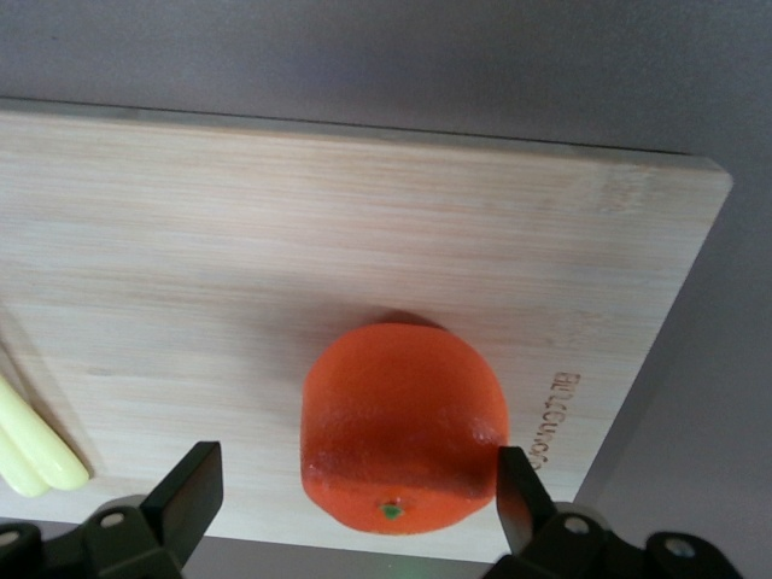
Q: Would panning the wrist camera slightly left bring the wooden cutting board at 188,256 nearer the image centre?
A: yes
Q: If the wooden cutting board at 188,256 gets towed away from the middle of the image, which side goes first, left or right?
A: left
